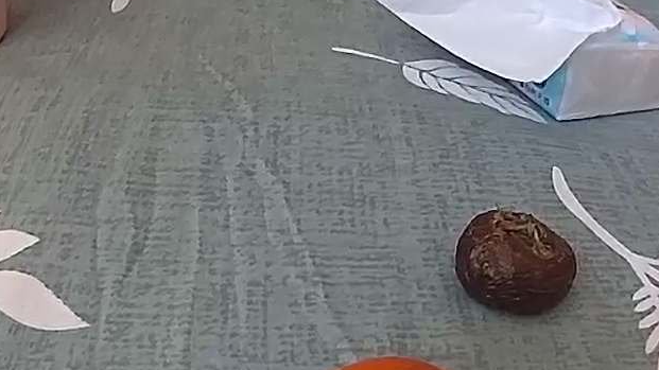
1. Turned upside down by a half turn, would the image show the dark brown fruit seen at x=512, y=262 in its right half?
no
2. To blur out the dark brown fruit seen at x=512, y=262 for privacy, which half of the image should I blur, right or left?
right
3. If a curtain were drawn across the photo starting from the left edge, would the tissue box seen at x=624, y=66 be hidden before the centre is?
no
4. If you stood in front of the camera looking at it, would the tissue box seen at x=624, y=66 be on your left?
yes
